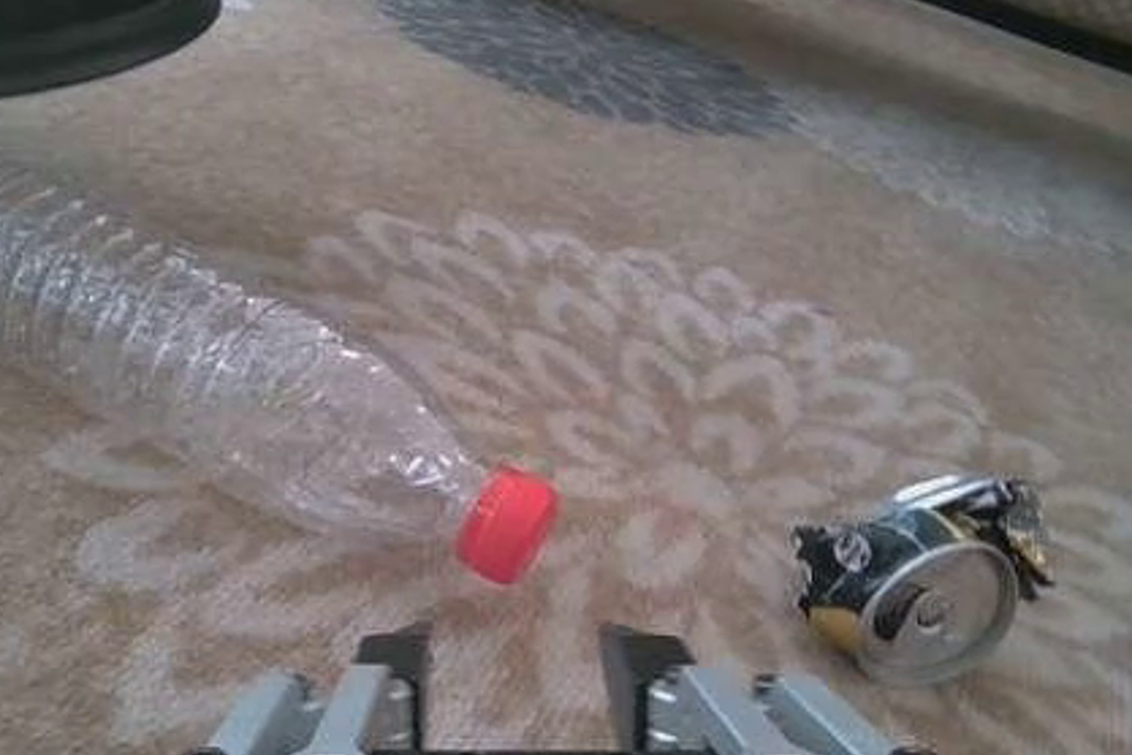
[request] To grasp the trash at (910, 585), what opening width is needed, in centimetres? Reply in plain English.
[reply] Measured across, the trash at (910, 585) comes to 7.7 centimetres.
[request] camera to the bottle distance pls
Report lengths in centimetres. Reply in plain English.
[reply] The depth of the bottle is 30.1 centimetres.
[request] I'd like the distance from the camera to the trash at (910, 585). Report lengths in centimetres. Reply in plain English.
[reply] From the viewpoint of this photo, the trash at (910, 585) is 31.9 centimetres away.
